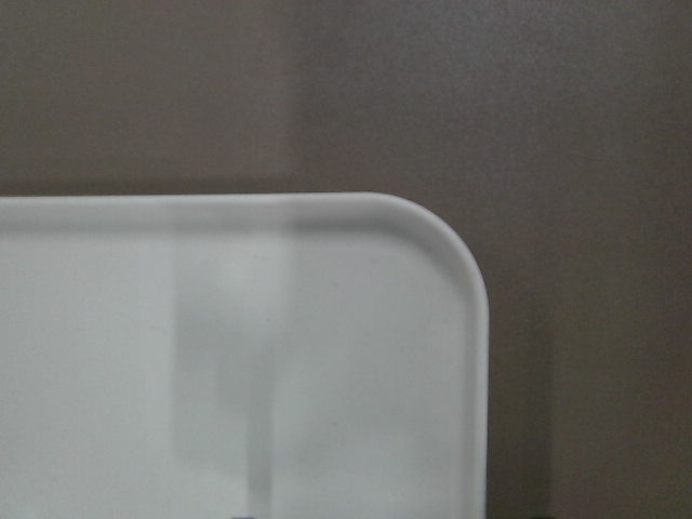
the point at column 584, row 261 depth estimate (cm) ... 14.3
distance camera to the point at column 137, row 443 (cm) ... 16.0
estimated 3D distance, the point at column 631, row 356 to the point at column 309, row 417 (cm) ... 9.5
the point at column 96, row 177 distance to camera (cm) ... 16.9
